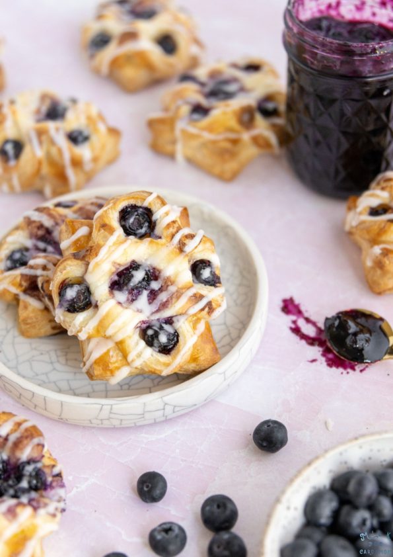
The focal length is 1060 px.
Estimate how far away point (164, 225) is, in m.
0.476
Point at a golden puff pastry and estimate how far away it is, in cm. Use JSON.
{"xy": [141, 292], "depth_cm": 46.7}
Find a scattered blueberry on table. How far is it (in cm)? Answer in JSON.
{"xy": [270, 436], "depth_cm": 47.2}
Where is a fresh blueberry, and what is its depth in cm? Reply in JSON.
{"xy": [218, 513], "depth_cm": 44.9}
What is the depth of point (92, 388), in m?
0.490
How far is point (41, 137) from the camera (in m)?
0.585
